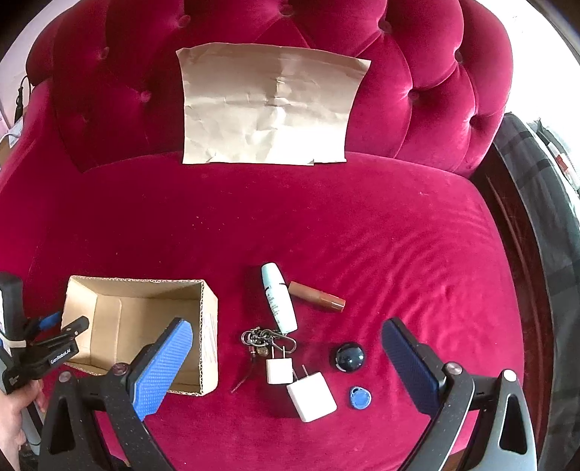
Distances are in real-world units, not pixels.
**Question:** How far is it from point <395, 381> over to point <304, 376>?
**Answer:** around 12.6 cm

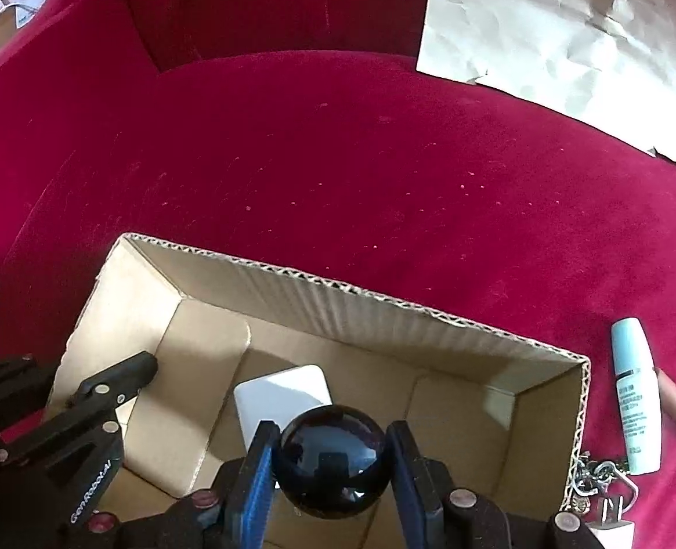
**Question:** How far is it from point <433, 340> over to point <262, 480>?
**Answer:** around 8.2 cm

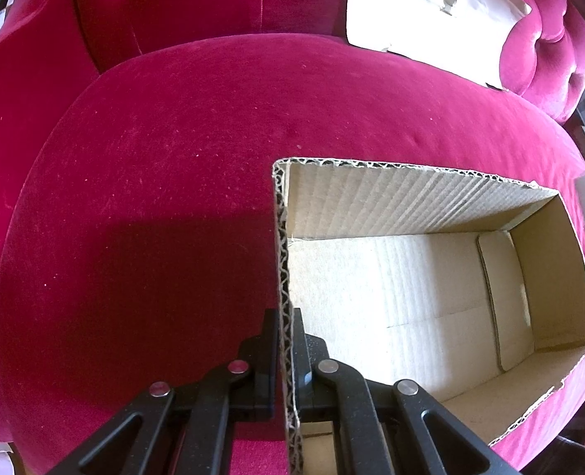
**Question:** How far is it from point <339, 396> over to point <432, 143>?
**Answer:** around 21.5 cm

